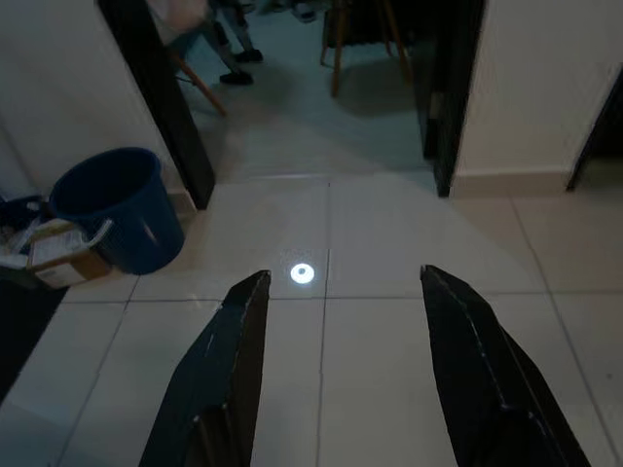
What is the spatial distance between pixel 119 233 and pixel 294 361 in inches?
20.04

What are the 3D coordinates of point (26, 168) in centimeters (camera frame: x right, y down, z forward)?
(-84.8, -19.0, 115.9)

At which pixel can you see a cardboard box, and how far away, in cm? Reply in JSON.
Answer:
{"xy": [53, 255], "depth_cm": 102.0}

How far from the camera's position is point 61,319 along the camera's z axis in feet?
3.359

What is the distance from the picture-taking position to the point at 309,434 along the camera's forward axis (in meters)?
0.772

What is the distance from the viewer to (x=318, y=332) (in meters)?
0.900

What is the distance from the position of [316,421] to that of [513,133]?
0.830 meters

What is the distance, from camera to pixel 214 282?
1.027 metres

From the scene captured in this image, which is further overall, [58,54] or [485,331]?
[58,54]

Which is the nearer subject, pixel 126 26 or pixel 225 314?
pixel 225 314

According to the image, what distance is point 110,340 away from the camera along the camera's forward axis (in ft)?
3.157

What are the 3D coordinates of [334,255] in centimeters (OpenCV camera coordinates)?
(5.2, 5.8, 103.1)

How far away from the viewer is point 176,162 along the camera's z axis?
1108mm

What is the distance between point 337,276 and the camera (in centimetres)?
98.7

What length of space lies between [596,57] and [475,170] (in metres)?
0.355

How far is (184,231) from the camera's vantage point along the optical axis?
1.161 m

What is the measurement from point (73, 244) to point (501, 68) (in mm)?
1133
